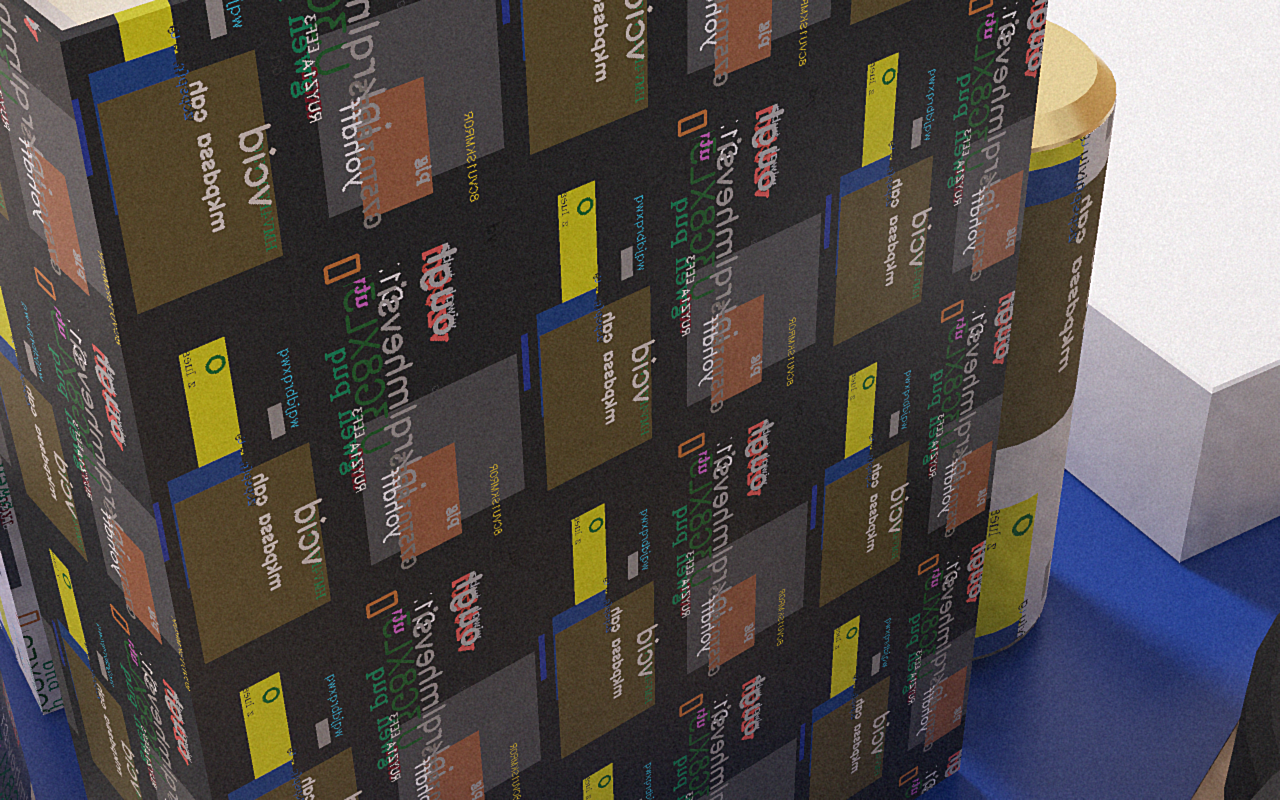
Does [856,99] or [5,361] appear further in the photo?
[856,99]

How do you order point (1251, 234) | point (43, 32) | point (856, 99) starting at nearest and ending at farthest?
point (43, 32) < point (856, 99) < point (1251, 234)

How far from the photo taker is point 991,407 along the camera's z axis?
1.208 feet

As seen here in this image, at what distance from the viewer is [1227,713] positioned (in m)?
0.439

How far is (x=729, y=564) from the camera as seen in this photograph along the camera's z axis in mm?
340

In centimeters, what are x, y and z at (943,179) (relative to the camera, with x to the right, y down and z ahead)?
(4.7, -3.4, 32.7)

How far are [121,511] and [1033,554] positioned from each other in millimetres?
226

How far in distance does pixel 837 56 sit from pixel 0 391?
12.7 centimetres

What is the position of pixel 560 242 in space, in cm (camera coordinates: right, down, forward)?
(-1.1, -2.1, 28.0)

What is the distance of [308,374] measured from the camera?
0.262m

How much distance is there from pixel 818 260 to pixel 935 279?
3.0cm

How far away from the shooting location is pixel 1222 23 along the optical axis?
580 millimetres

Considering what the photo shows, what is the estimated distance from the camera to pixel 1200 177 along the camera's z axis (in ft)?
1.691

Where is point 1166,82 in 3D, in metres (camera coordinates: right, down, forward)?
(0.139, -0.084, 0.554)

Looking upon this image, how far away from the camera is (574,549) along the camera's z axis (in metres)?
0.313

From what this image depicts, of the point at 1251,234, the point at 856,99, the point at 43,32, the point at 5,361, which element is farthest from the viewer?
the point at 1251,234

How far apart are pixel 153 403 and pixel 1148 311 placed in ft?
0.922

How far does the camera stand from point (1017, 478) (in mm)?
419

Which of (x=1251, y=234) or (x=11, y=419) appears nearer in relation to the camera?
(x=11, y=419)

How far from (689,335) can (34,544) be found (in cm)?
10.2

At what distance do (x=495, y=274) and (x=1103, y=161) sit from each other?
0.156 metres

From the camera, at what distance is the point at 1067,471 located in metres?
0.504
